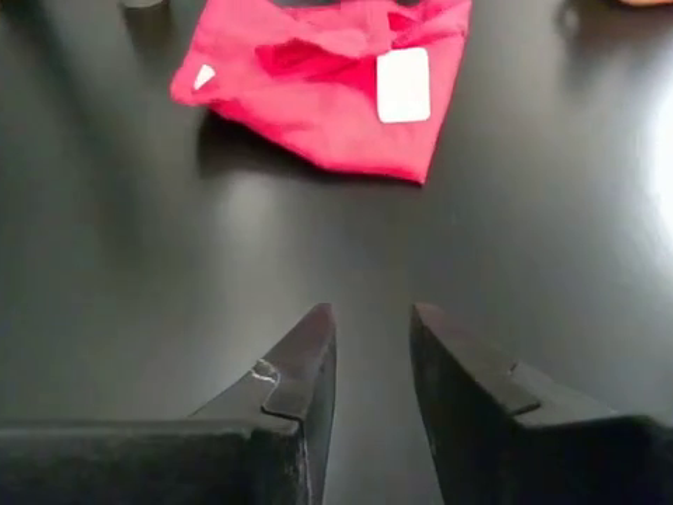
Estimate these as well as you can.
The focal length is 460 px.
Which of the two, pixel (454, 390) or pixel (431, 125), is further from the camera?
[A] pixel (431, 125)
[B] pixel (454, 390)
A
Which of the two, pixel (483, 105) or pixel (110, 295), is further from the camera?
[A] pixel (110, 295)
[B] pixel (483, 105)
B
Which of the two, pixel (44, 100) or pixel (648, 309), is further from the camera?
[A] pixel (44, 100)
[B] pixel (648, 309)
A
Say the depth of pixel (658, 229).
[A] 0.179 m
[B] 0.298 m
B
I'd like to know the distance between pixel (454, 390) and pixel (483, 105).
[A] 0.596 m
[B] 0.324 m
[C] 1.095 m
B
